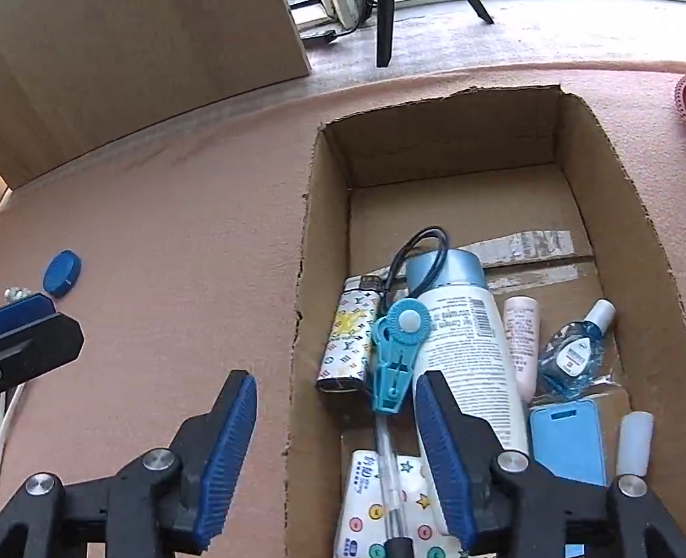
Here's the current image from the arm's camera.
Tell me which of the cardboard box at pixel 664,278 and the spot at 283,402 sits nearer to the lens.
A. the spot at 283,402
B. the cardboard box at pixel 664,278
B.
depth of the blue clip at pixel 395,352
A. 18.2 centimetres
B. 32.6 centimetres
A.
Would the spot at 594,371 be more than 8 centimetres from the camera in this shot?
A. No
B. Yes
B.
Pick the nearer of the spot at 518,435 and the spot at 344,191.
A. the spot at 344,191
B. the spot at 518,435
B.
